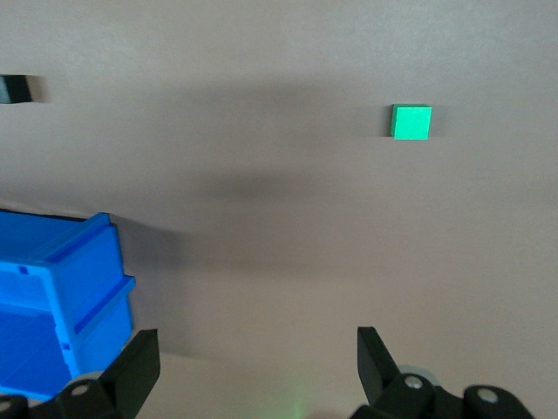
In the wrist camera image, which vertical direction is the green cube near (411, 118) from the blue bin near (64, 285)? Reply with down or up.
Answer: Up.
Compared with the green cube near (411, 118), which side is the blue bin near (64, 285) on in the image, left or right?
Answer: Left.
